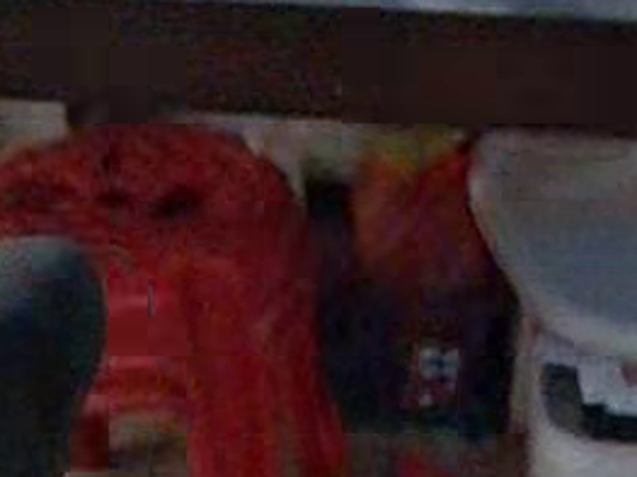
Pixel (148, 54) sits 19 inches from the camera.
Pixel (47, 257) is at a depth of 4 inches.
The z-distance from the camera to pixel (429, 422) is 46 inches.
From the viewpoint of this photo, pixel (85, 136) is 32 inches away.
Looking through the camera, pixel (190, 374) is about 27 inches away.
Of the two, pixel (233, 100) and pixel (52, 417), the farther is pixel (233, 100).
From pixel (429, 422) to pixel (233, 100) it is 29 inches.
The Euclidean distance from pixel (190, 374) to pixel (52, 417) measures 24 inches.
